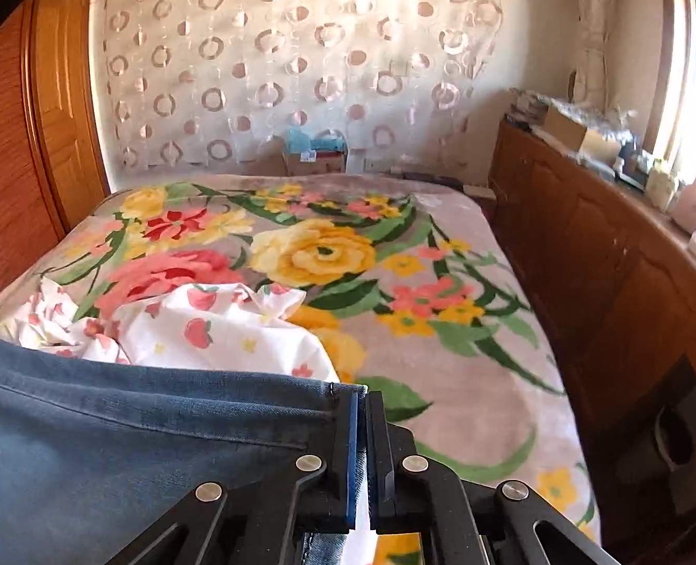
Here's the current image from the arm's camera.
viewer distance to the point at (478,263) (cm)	77.0
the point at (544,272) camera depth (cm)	119.5
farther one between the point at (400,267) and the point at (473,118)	point at (473,118)
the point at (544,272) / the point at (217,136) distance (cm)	179.7
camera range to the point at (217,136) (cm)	160.4
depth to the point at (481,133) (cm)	156.4
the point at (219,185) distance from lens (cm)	107.0
